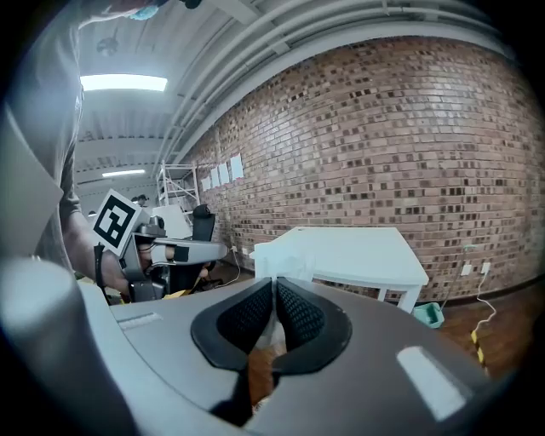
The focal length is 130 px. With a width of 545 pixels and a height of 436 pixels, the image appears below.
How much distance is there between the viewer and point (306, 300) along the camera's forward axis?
0.221 ft

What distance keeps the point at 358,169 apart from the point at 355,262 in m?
0.672

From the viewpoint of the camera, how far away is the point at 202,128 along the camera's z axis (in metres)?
1.822

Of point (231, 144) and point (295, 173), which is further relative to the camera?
point (231, 144)

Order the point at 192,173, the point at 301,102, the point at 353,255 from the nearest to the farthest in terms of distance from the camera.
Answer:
the point at 353,255, the point at 301,102, the point at 192,173

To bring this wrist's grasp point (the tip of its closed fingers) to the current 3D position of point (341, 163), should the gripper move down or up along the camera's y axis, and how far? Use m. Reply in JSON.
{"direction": "up", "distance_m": 0.436}

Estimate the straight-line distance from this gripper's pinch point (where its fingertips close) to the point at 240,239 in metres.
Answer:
1.674

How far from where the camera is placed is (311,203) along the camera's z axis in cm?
104.5

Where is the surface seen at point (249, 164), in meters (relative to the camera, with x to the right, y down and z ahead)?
(-0.281, -0.560, 1.361)

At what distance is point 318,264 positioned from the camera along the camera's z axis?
0.499 meters

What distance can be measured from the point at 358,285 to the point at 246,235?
4.538ft

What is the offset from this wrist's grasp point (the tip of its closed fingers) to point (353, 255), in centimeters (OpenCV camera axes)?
(36.1, 12.9, 39.9)

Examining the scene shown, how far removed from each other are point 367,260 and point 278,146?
111.7cm

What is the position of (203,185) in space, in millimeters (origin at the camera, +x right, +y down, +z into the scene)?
(-1247, -524, 2054)

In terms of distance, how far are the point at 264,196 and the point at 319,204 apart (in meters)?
0.576

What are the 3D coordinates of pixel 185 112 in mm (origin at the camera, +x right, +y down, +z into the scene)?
(-1369, -1574, 1423)

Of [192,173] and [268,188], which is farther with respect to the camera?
[192,173]

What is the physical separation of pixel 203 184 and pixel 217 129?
93.6 centimetres

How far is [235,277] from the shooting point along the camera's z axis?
166.9cm

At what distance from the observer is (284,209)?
47.44 inches

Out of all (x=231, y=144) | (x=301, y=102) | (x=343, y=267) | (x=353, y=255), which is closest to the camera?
(x=343, y=267)

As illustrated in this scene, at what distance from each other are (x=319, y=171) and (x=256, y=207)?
2.498 feet

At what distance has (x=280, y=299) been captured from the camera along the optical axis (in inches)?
3.65

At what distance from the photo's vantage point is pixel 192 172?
220.6cm

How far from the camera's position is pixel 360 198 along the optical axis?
0.818 meters

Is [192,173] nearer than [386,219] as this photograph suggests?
No

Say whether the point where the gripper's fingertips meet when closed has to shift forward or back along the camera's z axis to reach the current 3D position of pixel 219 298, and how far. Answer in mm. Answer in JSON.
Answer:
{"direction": "back", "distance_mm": 40}
